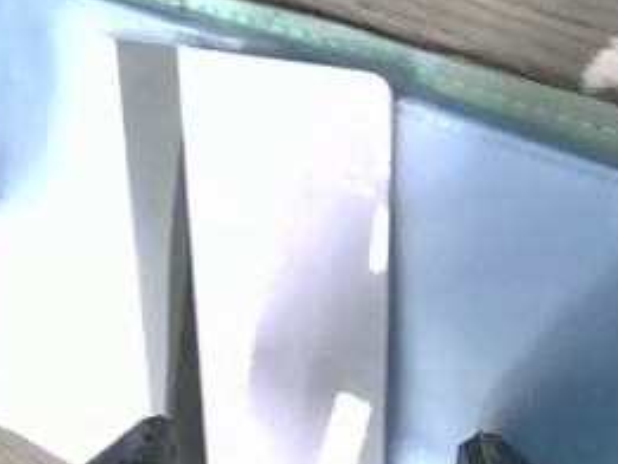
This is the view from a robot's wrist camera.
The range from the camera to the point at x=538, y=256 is 5.4 inches.
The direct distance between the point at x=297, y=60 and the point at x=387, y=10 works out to 0.6 inches.
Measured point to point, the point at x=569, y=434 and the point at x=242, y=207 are 2.4 inches apart.
